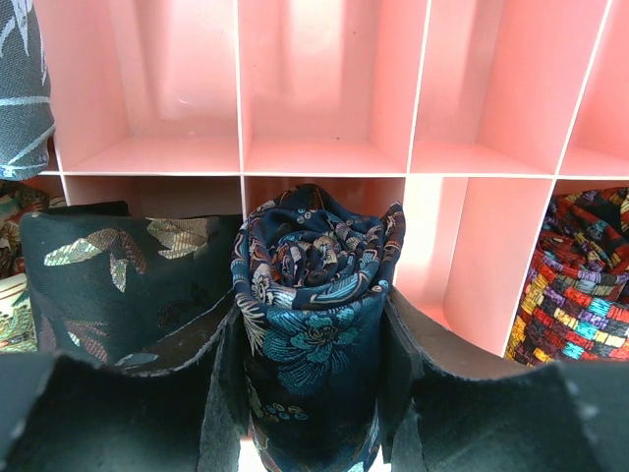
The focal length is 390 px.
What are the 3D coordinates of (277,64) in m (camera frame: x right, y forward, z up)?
(-0.020, 0.177, 0.080)

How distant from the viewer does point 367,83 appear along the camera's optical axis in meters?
0.180

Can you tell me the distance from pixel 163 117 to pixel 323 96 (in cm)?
7.6

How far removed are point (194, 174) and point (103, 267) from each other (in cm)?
4.1

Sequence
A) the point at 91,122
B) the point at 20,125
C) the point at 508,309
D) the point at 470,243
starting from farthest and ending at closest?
the point at 470,243 > the point at 508,309 > the point at 91,122 > the point at 20,125

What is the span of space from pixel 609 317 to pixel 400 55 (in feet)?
0.392

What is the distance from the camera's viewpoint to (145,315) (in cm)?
11.1

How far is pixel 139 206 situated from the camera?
0.611ft

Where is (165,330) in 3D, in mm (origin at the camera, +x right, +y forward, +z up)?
(-47, 117, -28)

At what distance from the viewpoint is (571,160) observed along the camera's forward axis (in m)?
0.166

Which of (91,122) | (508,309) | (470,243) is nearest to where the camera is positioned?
(91,122)

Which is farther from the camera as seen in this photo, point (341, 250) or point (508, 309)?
point (508, 309)

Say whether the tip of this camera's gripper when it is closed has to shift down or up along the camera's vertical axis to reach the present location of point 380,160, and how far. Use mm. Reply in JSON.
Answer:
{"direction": "up", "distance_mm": 49}

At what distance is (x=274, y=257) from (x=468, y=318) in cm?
13.1

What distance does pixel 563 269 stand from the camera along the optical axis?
15.4cm

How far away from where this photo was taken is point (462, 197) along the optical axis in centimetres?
21.9

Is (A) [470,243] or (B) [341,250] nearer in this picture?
(B) [341,250]

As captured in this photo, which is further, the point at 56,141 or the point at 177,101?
the point at 177,101

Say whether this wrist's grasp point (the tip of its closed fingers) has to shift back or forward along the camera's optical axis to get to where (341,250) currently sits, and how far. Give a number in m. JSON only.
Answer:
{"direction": "back", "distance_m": 0.024}

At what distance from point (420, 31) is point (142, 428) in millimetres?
129

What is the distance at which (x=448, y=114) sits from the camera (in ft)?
0.630

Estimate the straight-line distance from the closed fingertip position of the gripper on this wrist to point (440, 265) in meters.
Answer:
0.117

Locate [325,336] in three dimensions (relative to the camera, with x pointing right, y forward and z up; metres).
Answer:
(0.001, 0.088, -0.023)

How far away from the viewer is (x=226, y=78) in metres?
0.181

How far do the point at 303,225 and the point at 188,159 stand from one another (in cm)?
5.0

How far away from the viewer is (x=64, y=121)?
0.119 metres

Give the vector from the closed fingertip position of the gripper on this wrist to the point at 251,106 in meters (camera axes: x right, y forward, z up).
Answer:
(-0.029, 0.020, 0.076)
